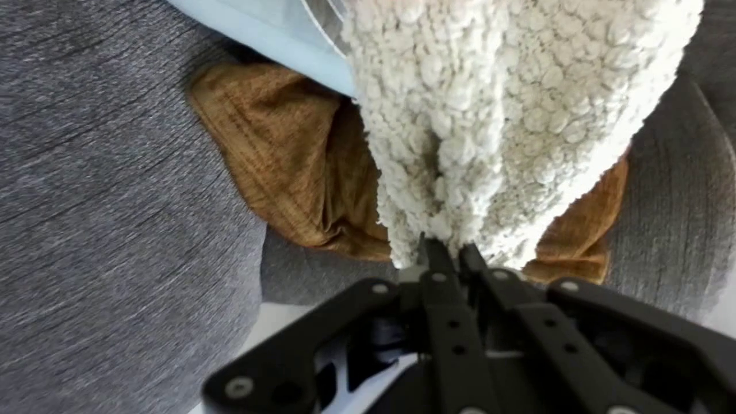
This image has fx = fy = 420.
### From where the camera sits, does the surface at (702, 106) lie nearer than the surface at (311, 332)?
nope

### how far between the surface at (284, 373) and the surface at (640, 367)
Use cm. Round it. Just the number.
9

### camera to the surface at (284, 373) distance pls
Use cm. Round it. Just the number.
9

